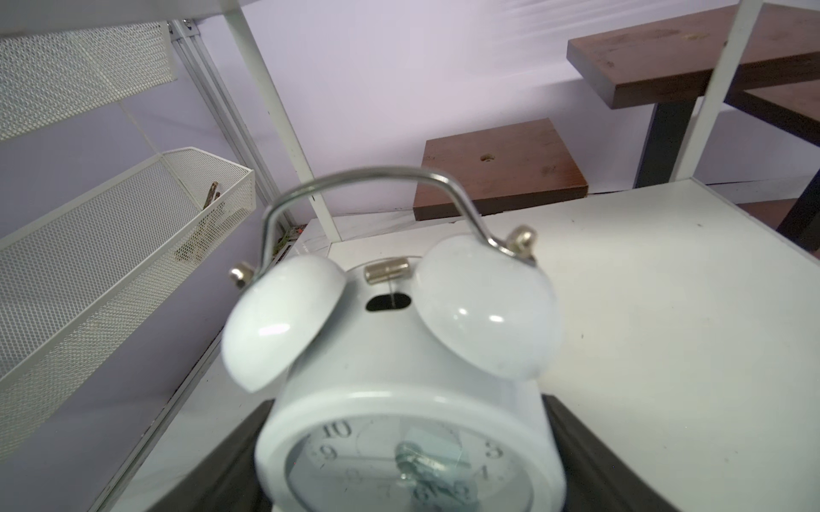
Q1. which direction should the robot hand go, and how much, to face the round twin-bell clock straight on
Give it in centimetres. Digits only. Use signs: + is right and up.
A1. (+0.1, +4.3)

